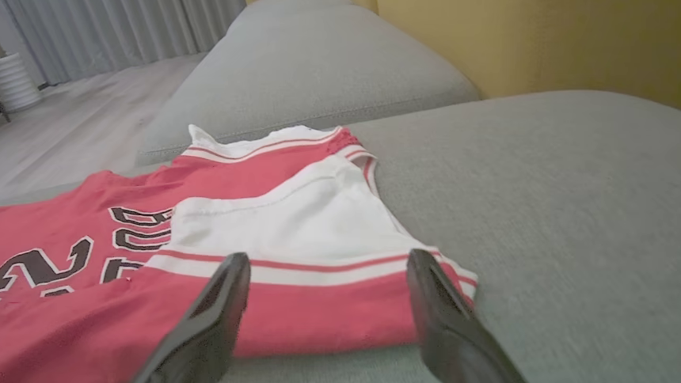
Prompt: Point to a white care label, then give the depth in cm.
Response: I can't see the white care label here.

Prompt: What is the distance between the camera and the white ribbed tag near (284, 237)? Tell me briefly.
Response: I'd need a view that shows the white ribbed tag, and this one doesn't.

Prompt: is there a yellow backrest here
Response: Yes.

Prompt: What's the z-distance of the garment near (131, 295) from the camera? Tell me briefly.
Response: The camera sees the garment near (131, 295) at a depth of 18 centimeters.

